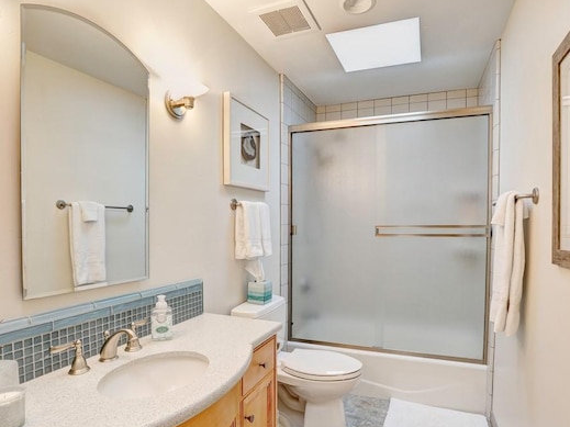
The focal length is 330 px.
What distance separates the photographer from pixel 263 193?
227 cm

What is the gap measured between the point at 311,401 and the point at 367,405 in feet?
1.96

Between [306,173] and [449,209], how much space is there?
111cm

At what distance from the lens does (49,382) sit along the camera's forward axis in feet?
3.06

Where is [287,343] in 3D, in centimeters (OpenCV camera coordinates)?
(2, 104, 264)

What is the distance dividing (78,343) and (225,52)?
1.62m

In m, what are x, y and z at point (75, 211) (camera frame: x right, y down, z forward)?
(-0.68, -0.01, 1.12)

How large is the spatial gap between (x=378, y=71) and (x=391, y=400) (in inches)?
94.7

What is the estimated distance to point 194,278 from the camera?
5.31 feet

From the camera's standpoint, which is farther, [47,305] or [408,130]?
[408,130]

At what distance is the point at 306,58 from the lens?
7.61ft

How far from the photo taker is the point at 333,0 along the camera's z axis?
169 centimetres

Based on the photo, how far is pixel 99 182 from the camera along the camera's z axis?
121 centimetres

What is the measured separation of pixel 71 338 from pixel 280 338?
146 cm

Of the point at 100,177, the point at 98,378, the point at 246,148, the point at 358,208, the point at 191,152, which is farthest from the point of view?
the point at 358,208

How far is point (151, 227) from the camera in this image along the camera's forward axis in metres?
1.39

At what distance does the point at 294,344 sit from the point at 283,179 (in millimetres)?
1327

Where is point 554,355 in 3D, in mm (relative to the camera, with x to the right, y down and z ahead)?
(898, 473, 1029)

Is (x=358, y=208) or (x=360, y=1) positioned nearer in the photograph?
(x=360, y=1)

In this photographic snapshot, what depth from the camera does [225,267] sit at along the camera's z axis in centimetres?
185

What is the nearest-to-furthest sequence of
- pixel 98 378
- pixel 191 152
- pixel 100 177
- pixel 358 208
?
1. pixel 98 378
2. pixel 100 177
3. pixel 191 152
4. pixel 358 208

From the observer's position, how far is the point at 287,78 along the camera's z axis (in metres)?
2.64

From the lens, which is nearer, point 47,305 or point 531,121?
point 47,305
